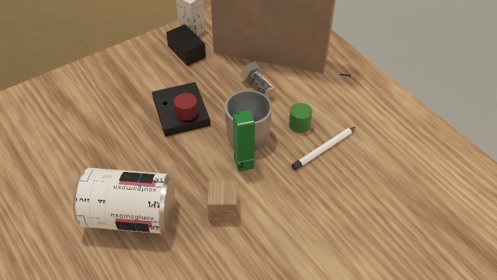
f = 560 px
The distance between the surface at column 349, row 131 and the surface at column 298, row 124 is 2.9 inches.
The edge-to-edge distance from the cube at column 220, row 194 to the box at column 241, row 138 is 1.6 inches.
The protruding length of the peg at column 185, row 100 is 1.0 inches.
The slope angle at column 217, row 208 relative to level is 89°.
